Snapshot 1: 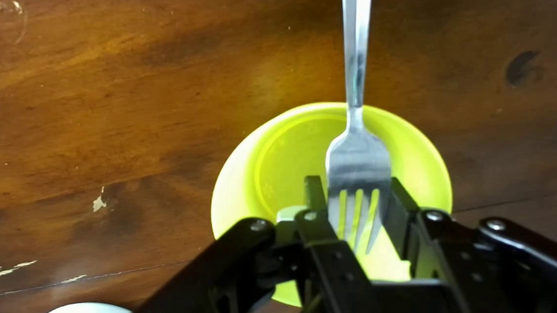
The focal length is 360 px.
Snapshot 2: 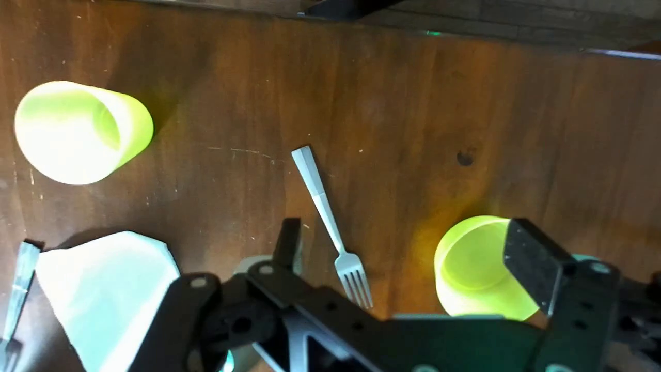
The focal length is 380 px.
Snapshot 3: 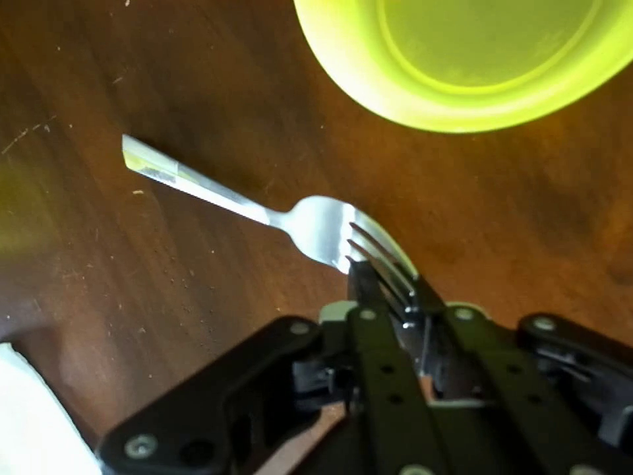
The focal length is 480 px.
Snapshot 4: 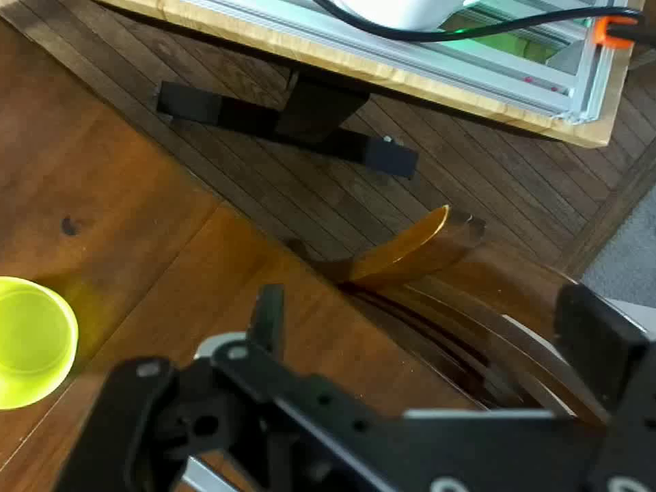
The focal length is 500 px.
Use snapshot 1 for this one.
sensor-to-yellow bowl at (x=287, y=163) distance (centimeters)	21.0
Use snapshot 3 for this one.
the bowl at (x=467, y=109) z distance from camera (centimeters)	16.6
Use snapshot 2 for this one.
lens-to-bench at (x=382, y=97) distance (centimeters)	37.0
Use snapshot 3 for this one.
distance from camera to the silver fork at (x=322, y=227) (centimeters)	18.8
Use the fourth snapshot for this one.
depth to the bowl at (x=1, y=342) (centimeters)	49.0
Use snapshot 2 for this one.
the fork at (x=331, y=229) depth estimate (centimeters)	40.0
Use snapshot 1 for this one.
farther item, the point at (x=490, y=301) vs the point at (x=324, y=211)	point at (x=324, y=211)
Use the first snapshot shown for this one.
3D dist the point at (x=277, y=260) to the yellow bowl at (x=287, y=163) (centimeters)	9.6
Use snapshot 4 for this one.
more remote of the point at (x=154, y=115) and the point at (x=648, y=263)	point at (x=648, y=263)
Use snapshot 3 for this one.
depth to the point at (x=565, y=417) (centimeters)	8.3
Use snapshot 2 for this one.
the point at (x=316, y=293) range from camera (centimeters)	9.6
